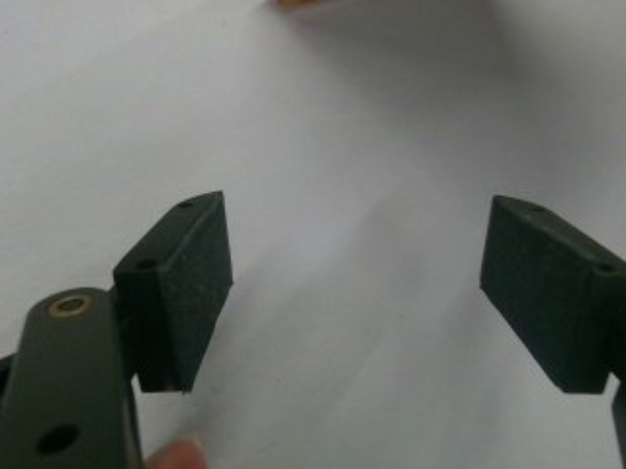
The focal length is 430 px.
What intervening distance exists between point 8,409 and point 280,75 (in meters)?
0.142

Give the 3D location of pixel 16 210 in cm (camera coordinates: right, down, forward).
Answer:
(-8.5, -0.7, 12.5)

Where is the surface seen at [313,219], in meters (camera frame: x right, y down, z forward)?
(0.001, -0.005, 0.136)

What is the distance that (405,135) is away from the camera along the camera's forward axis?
159 mm

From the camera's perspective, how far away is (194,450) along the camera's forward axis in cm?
10.2

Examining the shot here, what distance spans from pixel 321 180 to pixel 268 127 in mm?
28

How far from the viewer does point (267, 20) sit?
17.9 centimetres

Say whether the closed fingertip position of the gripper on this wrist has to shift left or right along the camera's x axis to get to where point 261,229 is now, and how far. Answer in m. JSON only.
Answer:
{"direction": "left", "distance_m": 0.025}

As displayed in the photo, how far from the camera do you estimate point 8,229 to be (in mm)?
122

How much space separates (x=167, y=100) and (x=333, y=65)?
2.62 inches

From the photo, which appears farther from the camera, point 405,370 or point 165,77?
point 165,77

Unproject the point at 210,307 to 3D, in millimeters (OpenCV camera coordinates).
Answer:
(-22, 16, 93)

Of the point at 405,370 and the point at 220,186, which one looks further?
the point at 220,186

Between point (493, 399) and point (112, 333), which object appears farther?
point (493, 399)

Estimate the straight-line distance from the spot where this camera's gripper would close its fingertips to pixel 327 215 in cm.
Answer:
3.1

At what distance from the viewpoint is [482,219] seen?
0.146 m

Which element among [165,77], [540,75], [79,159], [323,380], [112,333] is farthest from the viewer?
[540,75]

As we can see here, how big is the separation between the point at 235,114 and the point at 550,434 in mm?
141

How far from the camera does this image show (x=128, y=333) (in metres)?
0.072

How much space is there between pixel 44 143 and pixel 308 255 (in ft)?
0.297

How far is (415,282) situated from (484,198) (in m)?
0.045

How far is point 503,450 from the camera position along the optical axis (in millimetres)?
110

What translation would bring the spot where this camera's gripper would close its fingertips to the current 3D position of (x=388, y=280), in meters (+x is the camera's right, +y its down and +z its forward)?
(0.014, 0.019, 0.022)

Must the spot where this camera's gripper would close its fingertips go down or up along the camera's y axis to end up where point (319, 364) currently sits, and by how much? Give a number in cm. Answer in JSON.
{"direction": "down", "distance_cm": 4.0}

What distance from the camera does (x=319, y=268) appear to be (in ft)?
0.422

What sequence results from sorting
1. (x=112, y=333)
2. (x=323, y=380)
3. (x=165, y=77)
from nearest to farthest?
(x=112, y=333) < (x=323, y=380) < (x=165, y=77)

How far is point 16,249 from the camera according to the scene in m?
0.120
